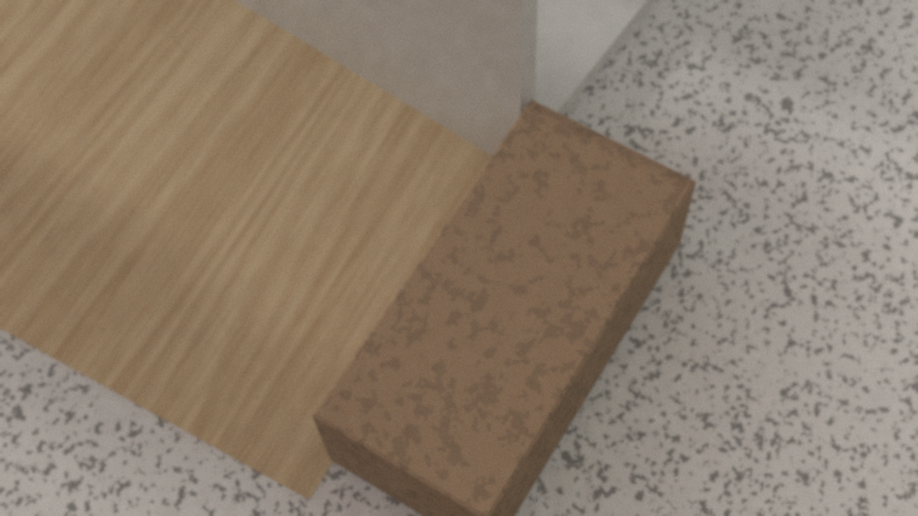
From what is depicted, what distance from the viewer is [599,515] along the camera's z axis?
33.5 cm

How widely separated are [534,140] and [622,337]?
0.189 ft

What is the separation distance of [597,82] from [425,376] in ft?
0.397

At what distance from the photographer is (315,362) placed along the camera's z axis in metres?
0.355

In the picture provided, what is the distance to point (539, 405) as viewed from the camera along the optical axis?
30.9 centimetres

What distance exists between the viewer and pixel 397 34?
358 millimetres

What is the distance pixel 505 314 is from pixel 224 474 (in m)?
0.086

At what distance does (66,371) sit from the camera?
0.357m

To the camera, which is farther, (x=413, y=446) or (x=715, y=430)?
(x=715, y=430)

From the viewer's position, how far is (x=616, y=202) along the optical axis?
0.331 m

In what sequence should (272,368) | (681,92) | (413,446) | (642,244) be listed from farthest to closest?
(681,92)
(272,368)
(642,244)
(413,446)

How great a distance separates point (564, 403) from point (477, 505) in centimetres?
3.5

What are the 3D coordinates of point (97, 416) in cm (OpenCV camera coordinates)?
(-9.5, 4.2, 35.1)

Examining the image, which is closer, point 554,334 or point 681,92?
point 554,334

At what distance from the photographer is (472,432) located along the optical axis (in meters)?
0.307

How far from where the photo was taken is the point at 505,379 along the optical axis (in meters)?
0.312

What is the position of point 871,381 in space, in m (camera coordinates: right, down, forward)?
(0.108, 0.032, 0.347)

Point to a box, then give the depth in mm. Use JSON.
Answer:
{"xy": [506, 320], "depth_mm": 318}
